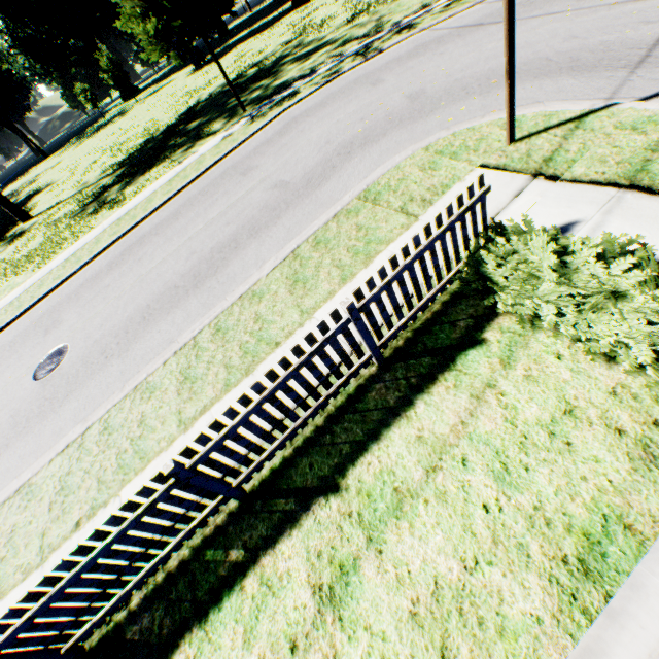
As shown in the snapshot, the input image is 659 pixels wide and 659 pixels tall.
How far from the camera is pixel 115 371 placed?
7281mm

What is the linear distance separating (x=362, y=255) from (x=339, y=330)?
8.46 feet

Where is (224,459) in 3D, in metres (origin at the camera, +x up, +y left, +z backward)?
(-1.81, 1.45, -4.57)

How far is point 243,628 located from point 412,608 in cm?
177

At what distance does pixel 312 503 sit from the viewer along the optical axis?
3.84m

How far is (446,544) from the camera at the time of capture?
10.2ft

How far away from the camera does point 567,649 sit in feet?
8.02

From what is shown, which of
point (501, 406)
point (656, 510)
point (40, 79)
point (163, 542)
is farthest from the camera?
point (40, 79)

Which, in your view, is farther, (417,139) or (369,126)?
(369,126)

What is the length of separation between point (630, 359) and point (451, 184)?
13.9 feet

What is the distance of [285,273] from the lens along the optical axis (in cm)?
664

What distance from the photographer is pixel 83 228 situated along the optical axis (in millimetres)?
16219

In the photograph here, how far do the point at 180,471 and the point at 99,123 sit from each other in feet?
238

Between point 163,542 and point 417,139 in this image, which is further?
point 417,139

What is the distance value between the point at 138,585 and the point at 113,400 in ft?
12.6

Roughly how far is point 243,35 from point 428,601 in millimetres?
57422

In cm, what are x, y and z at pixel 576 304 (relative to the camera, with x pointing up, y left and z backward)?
(28, -273, -364)

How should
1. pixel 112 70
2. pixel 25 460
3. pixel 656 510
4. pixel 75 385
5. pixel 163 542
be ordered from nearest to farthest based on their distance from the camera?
1. pixel 656 510
2. pixel 163 542
3. pixel 25 460
4. pixel 75 385
5. pixel 112 70

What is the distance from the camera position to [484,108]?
7.43 m

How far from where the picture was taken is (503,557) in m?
2.89

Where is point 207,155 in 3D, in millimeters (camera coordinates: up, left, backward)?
(7569, 5323, -14375)

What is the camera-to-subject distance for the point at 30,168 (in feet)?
191

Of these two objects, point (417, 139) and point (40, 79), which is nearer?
point (417, 139)
